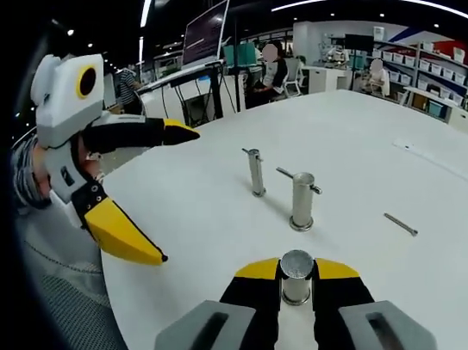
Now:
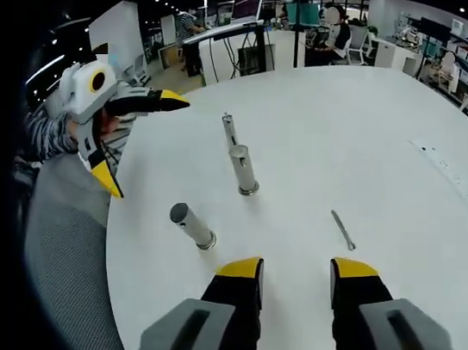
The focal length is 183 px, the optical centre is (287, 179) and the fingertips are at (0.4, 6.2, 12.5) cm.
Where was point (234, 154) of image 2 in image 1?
[301, 182]
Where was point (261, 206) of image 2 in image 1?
[324, 235]
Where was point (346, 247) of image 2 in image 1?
[411, 236]
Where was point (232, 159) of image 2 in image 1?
[295, 189]
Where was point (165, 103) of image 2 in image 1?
[168, 134]
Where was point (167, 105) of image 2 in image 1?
[171, 137]
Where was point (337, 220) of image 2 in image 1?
[392, 219]
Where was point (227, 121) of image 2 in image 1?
[255, 156]
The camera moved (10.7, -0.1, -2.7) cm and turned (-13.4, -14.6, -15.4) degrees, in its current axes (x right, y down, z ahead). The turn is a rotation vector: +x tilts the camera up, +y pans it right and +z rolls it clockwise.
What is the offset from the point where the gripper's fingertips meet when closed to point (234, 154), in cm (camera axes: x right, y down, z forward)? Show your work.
Same point in image 1: (301, 182)
Lens distortion: small
Corrected for the turn = (301, 182) rotated by (13.4, 14.6, 15.4) degrees = (355, 148)
Parallax in x = 355 - 234 = 121 px
Pixels from centre = 355 - 287 = 68 px
Depth = (focal length * move right - pixels from centre * move ahead) / parallax = (183 * 10.7 - 68 * (-2.7)) / 121 = (1958.1 - (-183.6)) / 121 = 2141.7 / 121 = 17.7 cm
Right of the camera: about -5.3 cm
Down from the camera: about -2.5 cm
Offset = (right, down, depth) - fingertips = (-5.3, -2.5, 17.7) - (0.4, 6.2, 12.5) = (-5.7, -8.7, 5.2) cm
Between the fingers? no
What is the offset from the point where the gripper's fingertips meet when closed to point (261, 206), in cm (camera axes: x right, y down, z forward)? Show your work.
Same point in image 1: (324, 235)
Lens distortion: small
Corrected for the turn = (324, 235) rotated by (13.4, 14.6, 15.4) degrees = (361, 208)
Parallax in x = 361 - 261 = 100 px
Pixels from centre = 361 - 287 = 74 px
Depth = (focal length * move right - pixels from centre * move ahead) / parallax = (183 * 10.7 - 74 * (-2.7)) / 100 = (1958.1 - (-199.8)) / 100 = 2157.9 / 100 = 21.6 cm
Right of the camera = (x - centre x) * depth / focal length = (261 - 287) * 21.6 / 183 = -3.1 cm
Down from the camera = (y - centre y) * depth / focal length = (206 - 179) * 21.6 / 183 = 3.2 cm
Offset = (right, down, depth) - fingertips = (-3.1, 3.2, 21.6) - (0.4, 6.2, 12.5) = (-3.5, -3.0, 9.1) cm
Between the fingers? no
